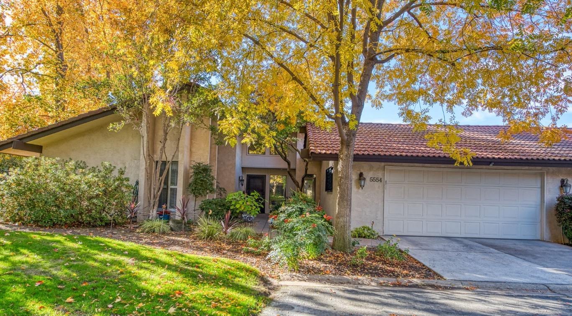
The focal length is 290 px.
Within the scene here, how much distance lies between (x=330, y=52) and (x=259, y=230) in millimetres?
6792

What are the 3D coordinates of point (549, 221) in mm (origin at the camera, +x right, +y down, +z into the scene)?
(8966, 2155, 10008)

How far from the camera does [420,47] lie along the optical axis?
23.4ft

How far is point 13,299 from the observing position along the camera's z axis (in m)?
3.55

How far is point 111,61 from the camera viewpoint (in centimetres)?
988

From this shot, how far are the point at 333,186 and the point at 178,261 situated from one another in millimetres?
4491

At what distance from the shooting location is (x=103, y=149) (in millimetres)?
11922

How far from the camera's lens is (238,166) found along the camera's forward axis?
16.8 m

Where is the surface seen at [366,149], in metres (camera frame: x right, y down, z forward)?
(2.76, -0.31, 10.09)

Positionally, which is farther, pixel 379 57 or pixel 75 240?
pixel 379 57

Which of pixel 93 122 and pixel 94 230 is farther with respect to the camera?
pixel 93 122

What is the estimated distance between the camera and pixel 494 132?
1251 centimetres

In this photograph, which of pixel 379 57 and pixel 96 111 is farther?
pixel 96 111

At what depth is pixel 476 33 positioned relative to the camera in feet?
22.2

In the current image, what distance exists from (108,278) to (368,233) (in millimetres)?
7427

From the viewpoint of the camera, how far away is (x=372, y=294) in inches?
194

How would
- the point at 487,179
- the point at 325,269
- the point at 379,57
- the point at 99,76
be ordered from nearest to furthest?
the point at 325,269 < the point at 379,57 < the point at 487,179 < the point at 99,76

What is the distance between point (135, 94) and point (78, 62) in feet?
28.6

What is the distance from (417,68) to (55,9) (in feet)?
62.0

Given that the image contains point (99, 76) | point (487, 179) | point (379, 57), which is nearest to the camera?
point (379, 57)

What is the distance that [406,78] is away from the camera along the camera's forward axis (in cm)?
789

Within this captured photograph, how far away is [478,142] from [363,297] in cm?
894

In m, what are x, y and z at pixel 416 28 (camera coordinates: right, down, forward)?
(3.00, -2.99, 6.78)
